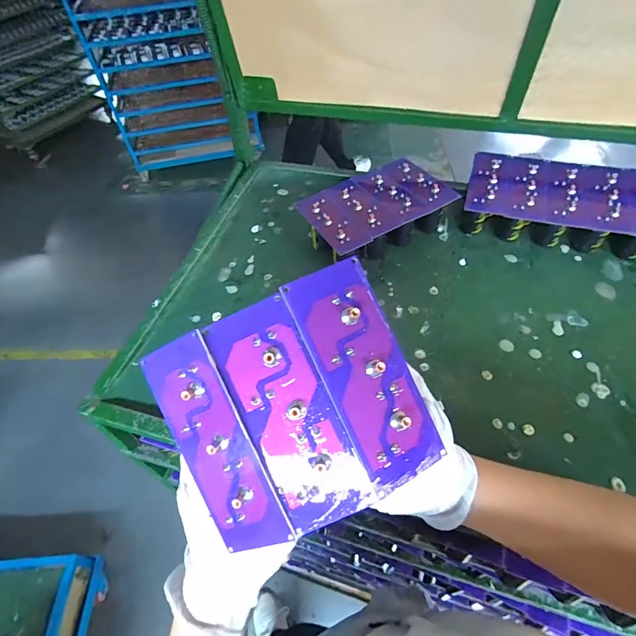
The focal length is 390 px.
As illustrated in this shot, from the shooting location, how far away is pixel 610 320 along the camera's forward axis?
1.650 ft

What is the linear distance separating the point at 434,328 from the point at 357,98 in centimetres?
40.5

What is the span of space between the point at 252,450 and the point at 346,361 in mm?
77

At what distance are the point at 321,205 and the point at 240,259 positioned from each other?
0.496 feet

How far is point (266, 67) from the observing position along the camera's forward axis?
0.618m

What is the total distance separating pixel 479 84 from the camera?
1.810 feet

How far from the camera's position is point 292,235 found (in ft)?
2.111

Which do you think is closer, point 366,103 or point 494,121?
point 494,121

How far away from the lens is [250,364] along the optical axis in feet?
0.777

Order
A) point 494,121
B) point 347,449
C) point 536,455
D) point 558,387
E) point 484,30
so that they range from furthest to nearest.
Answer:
point 494,121
point 484,30
point 558,387
point 536,455
point 347,449

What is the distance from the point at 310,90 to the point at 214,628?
69.6 cm

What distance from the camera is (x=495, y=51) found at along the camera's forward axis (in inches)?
20.21

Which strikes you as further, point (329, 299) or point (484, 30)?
point (484, 30)

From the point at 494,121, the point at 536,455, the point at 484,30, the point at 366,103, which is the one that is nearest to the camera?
the point at 536,455

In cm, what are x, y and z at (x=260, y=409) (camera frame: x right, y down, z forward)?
(-3.5, 5.5, 23.6)

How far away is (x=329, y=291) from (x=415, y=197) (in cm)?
41.6

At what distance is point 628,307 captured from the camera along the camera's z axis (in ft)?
1.678

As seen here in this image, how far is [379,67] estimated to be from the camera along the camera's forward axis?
1.969 ft

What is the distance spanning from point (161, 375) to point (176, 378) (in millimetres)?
12

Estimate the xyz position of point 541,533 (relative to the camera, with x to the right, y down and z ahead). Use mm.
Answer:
(172, 167, 302)

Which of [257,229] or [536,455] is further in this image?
[257,229]

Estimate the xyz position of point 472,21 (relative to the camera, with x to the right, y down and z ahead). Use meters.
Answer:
(0.200, -0.383, 0.505)

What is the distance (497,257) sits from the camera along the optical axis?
578 millimetres
